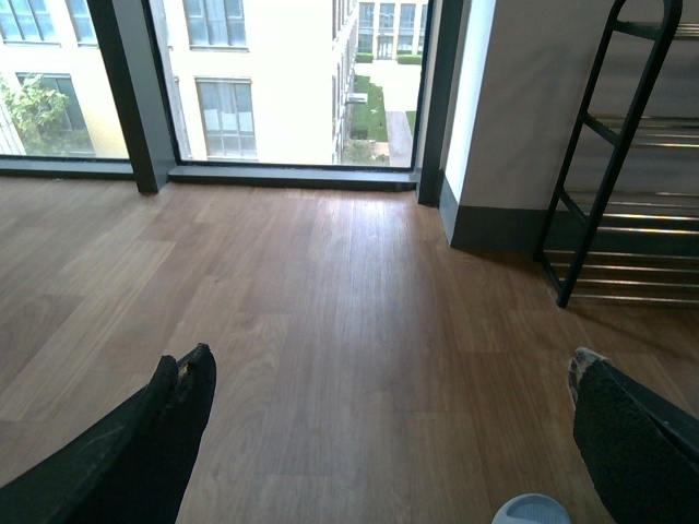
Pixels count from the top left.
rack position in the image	(x=612, y=164)
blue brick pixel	blue brick not visible
